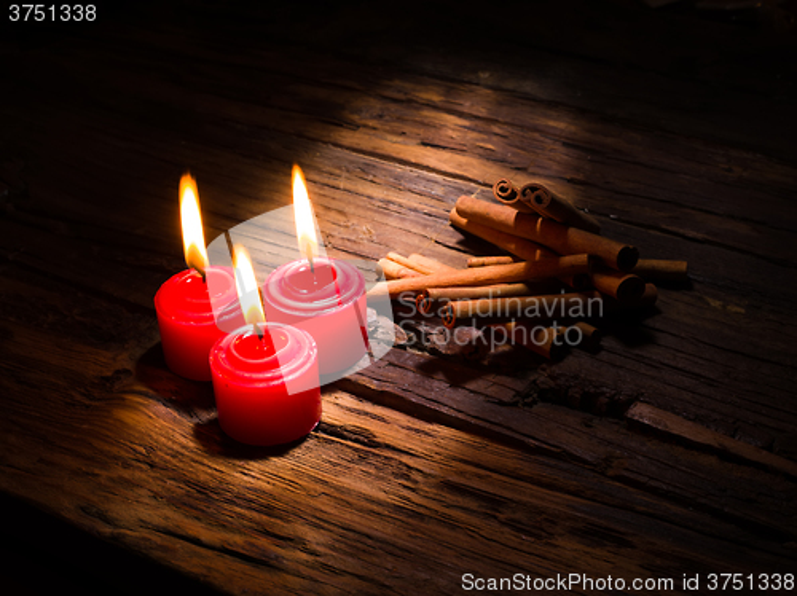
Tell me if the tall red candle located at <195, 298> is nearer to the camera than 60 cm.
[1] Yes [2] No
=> 1
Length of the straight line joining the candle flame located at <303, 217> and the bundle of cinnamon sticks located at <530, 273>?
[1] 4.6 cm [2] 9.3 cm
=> 2
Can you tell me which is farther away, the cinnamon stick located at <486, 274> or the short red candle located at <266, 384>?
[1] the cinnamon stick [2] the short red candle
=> 1
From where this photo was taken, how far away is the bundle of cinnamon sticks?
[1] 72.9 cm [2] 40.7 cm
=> 2
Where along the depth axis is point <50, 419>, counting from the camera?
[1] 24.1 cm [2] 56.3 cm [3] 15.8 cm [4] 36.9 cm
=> 4
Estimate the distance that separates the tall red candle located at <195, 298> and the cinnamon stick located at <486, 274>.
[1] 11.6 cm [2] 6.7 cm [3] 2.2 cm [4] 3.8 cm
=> 1
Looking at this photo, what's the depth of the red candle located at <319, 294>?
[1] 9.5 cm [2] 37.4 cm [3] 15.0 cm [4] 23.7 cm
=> 2
